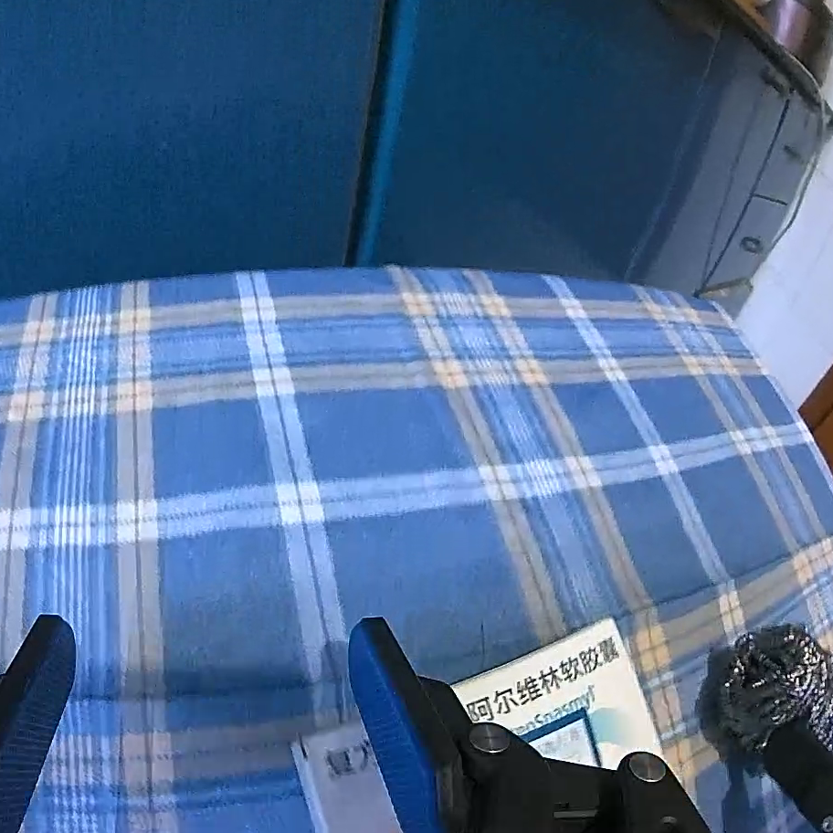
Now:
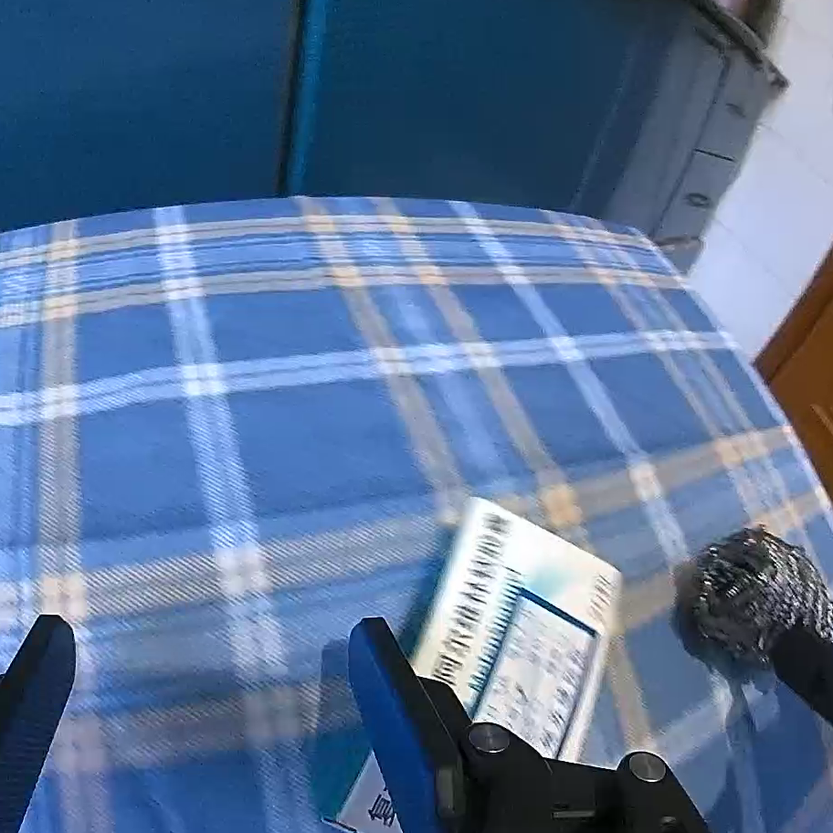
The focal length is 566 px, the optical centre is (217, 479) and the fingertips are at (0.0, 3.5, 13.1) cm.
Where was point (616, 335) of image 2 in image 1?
[708, 438]
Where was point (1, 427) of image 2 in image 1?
[70, 548]
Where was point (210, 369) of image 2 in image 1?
[306, 490]
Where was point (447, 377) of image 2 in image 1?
[550, 501]
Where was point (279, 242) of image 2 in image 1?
[375, 326]
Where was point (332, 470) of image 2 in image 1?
[436, 616]
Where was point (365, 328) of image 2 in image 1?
[469, 439]
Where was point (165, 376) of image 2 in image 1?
[258, 497]
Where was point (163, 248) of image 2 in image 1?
[248, 327]
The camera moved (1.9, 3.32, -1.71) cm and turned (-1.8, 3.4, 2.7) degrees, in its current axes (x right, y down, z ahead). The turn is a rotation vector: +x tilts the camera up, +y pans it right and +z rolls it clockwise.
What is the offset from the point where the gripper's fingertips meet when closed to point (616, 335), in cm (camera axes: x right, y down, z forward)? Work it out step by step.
Same point in image 1: (708, 438)
Lens distortion: too large to triangulate
Depth by eye ~ 20.7 cm
Right of the camera ~ 18.4 cm
Down from the camera ~ -6.6 cm
Offset = (right, down, depth) - fingertips = (18.4, -6.6, 20.7) - (0.0, 3.5, 13.1) = (18.4, -10.1, 7.6) cm
Between the fingers? no
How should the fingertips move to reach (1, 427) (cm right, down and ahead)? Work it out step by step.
Same point in image 1: (70, 548)
Lens distortion: small
Corrected for the turn = (70, 548) rotated by (1.8, -3.4, -2.7) degrees = (37, 539)
Disparity in y = 539 - 427 = 112 px
Pixels from centre = 539 - 479 = 60 px
Depth = (focal length * move down - pixels from centre * move ahead) / disparity = (566 * 3.32 - 60 * (-1.71)) / 112 = (1879.12 - (-102.6)) / 112 = 1981.72 / 112 = 17.7 cm
Right of the camera ~ -7.1 cm
Down from the camera ~ -1.7 cm
Offset = (right, down, depth) - fingertips = (-7.1, -1.7, 17.7) - (0.0, 3.5, 13.1) = (-7.1, -5.2, 4.6) cm
Between the fingers? no
